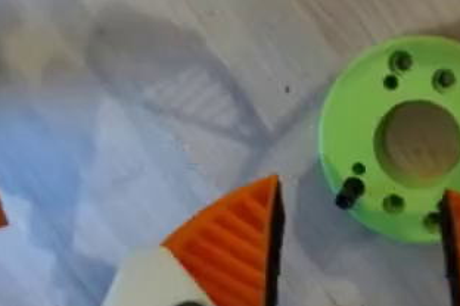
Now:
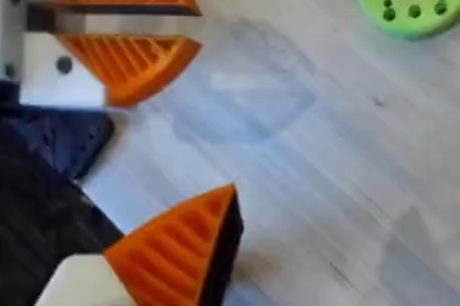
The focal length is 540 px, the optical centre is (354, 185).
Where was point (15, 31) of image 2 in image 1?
out of view
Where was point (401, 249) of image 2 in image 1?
out of view
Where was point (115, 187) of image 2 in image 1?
out of view
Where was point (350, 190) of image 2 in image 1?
out of view
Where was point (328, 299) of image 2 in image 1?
out of view
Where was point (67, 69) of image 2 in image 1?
out of view
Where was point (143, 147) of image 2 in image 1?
out of view
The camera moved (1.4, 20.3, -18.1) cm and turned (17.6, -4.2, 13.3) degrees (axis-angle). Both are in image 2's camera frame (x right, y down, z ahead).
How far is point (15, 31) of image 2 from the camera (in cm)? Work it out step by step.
In image 1: out of view, so can't triangulate
Depth ≈ 29.2 cm
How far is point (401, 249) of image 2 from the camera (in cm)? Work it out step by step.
In image 1: out of view, so can't triangulate
Depth ≈ 42.1 cm
